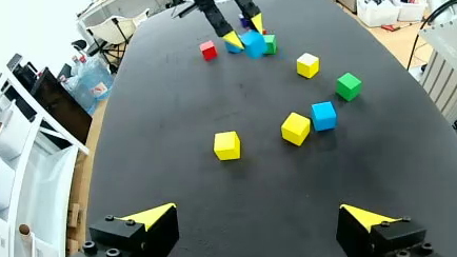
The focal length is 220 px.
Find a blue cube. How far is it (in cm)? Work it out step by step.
Pixel: (324, 117)
Endpoints: (324, 102), (324, 130)
Apparent span = 130 − 102 = 28 px
True span ≈ 4.0 cm
Distance from the camera = focal length × true span ÷ apparent span = 220 × 4.0 ÷ 28 = 31.4 cm
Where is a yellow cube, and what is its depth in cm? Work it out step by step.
Pixel: (296, 124)
Endpoints: (283, 122), (307, 134)
Apparent span = √((307 − 283)² + (134 − 122)²) = 27 px
True span ≈ 3.7 cm
Distance from the camera = focal length × true span ÷ apparent span = 220 × 3.7 ÷ 27 = 30.1 cm
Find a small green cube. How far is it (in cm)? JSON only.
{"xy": [273, 45], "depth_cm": 44.0}
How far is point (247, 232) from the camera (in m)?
0.261
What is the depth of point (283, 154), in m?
0.317
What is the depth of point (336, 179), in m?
0.280
